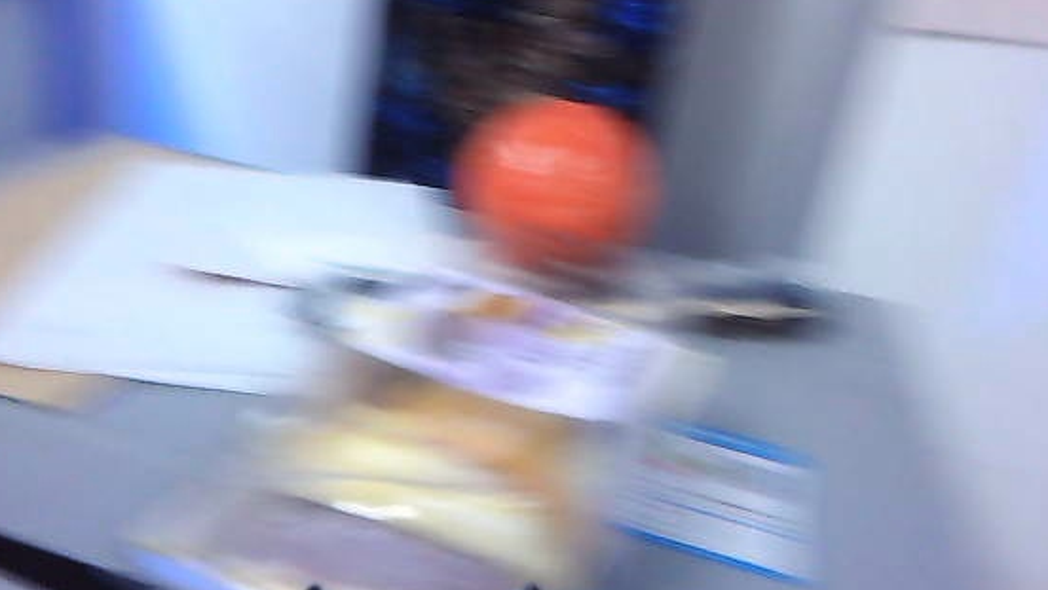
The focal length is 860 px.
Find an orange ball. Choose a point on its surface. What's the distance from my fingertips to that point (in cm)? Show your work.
Where the fingertips would meet: pixel (423, 579), depth ≈ 9.6 cm
Orange ball: pixel (555, 175), depth ≈ 34.5 cm
Ahead = object depth − fingertip depth = 34.5 − 9.6 = 24.9 cm
Right of the fingertips ≈ 2.9 cm
Down from the fingertips ≈ -6.4 cm
Straight-line distance = √(ahead² + right² + down²) = √(24.9² + 2.9² + (-6.4)²) = 25.9 cm
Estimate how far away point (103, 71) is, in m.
0.80
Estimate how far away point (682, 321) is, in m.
0.35
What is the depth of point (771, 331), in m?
0.35
